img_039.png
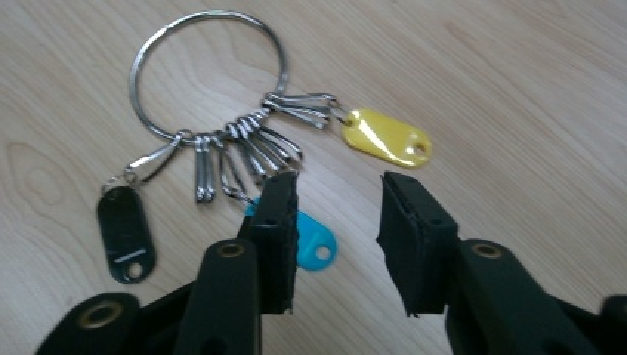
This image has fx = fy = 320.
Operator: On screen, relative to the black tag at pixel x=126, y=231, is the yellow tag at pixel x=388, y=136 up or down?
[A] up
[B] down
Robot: A
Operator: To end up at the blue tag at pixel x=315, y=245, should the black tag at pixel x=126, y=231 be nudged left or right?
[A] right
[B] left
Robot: A
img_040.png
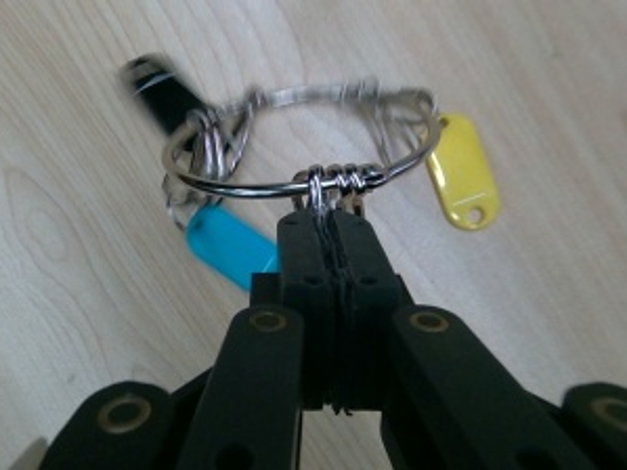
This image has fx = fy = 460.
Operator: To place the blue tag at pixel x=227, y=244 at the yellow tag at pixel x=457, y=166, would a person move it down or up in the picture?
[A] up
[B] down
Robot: A
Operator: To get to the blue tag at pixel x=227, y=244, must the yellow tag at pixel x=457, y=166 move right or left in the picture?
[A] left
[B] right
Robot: A
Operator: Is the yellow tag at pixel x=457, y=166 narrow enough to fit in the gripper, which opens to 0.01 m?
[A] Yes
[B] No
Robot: B
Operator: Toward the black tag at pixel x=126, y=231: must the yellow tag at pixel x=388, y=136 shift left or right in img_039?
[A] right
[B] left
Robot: B
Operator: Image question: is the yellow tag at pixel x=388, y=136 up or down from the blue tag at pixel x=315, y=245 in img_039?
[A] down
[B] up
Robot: B
